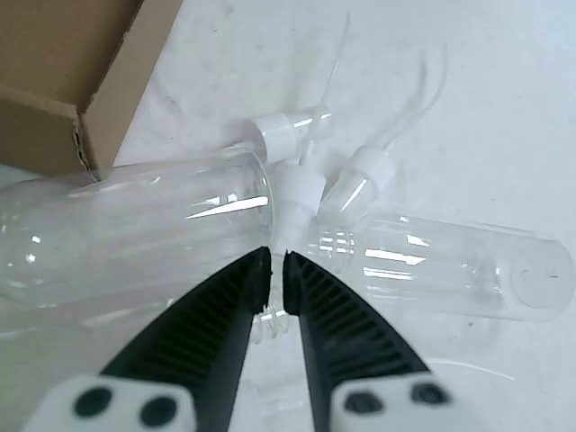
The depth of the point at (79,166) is 6.4 inches.
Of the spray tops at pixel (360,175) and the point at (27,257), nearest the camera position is the point at (27,257).
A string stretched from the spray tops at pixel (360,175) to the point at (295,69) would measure 3.1 inches.
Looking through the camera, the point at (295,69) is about 9.1 inches away.
